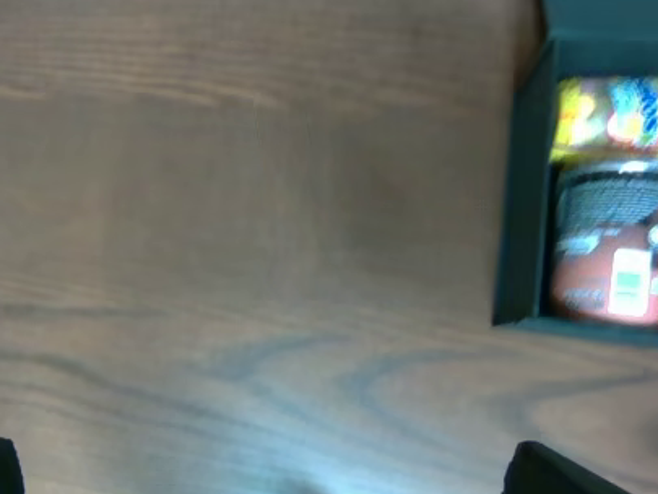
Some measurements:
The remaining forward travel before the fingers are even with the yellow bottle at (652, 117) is 268 millimetres.
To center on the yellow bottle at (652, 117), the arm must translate right.
